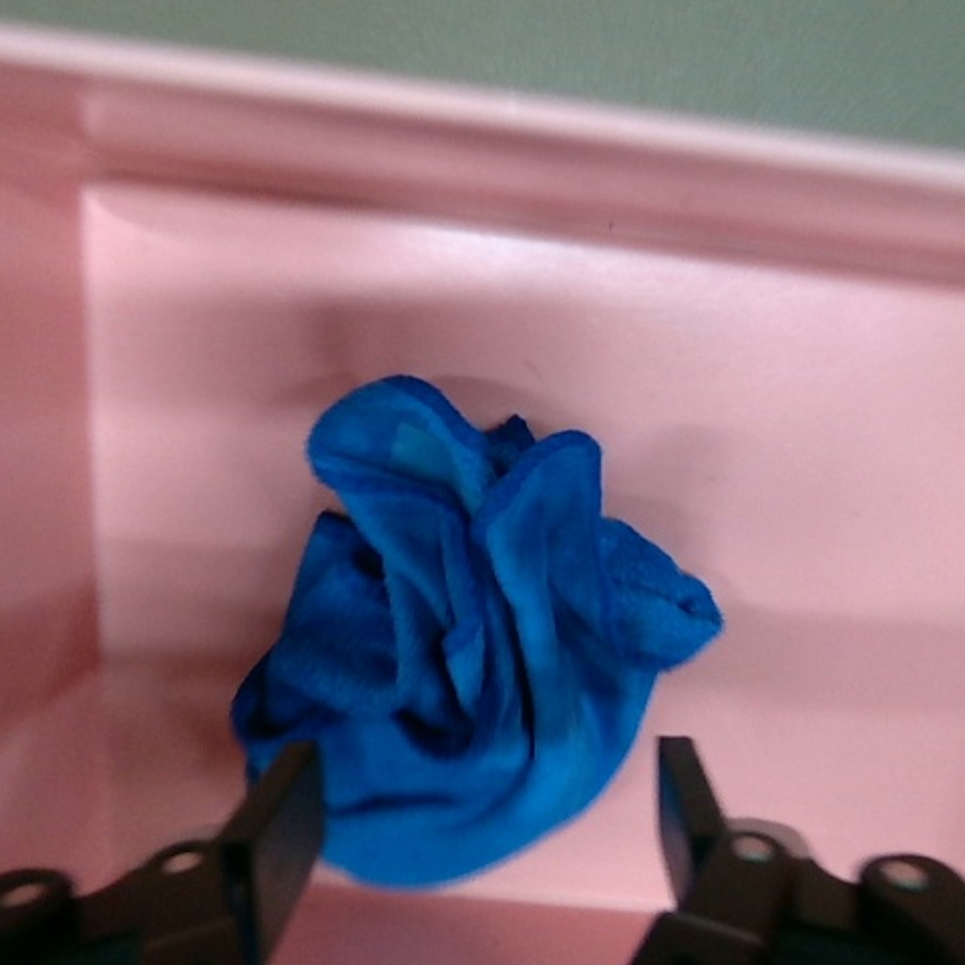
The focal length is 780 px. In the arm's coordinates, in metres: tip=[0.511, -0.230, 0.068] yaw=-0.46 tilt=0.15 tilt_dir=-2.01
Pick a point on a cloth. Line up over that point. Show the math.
Cloth: pixel (479, 634)
Going straight down, the gripper lands at: (495, 677)
Error right in the picture: about -0.004 m
Error up in the picture: about 0.013 m
Picture right, in the arm's axes = (cos(yaw), sin(yaw)) = (cos(-0.46), sin(-0.46)) = (0.896, -0.444)
Picture up, in the arm's axes = (-sin(yaw), cos(yaw)) = (0.444, 0.896)
Move = error right * picture right + error up * picture up = -0.004 * (0.896, -0.444) + 0.013 * (0.444, 0.896) = (0.002, 0.013) m
Target = tip + move = (0.511, -0.230) + (0.002, 0.013) = (0.513, -0.217) m
Length of the move = sqrt(0.002^2 + 0.013^2) = 0.013 m
Lined up before the move (within 0.02 m)? 0.013 < 0.02, so yes
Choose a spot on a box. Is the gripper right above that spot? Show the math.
Box: pixel (867, 372)
Going straight down, the gripper lands at: (495, 677)
Error right in the picture: about 0.101 m
Error up in the picture: about 0.073 m
Picture right, in the arm's axes = (cos(yaw), sin(yaw)) = (cos(-0.46), sin(-0.46)) = (0.896, -0.444)
Picture up, in the arm's axes = (-sin(yaw), cos(yaw)) = (0.444, 0.896)
Move = error right * picture right + error up * picture up = 0.101 * (0.896, -0.444) + 0.073 * (0.444, 0.896) = (0.123, 0.021) m
Target = tip + move = (0.511, -0.230) + (0.123, 0.021) = (0.634, -0.209) m
Length of the move = sqrt(0.123^2 + 0.021^2) = 0.125 m
Lined up (within 0.02 m)? 0.125 >= 0.02, so no
